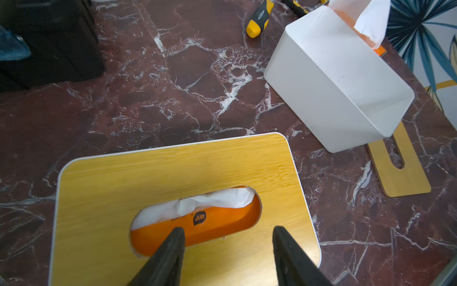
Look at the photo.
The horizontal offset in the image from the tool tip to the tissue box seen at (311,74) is 13 cm to the right.
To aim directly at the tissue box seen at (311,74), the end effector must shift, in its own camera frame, up.
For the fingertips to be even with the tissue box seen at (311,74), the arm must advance 20 cm.
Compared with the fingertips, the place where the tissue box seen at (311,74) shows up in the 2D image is higher.
